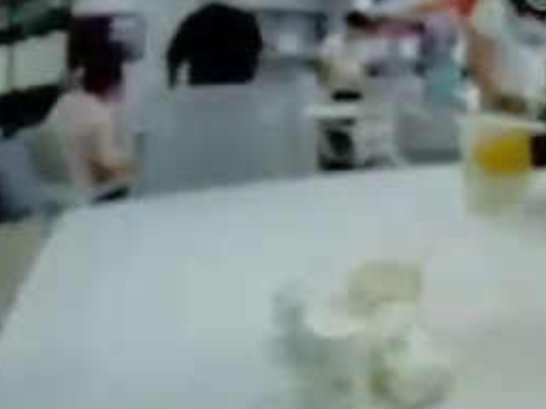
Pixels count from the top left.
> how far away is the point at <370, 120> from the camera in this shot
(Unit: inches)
109.6 in
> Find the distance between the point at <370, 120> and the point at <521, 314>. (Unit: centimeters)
241.5 cm
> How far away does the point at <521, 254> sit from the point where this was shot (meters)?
0.650 m
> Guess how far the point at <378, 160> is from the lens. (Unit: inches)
109.4 in
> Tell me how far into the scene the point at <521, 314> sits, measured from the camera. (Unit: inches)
18.9 in
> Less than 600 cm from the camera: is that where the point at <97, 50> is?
yes
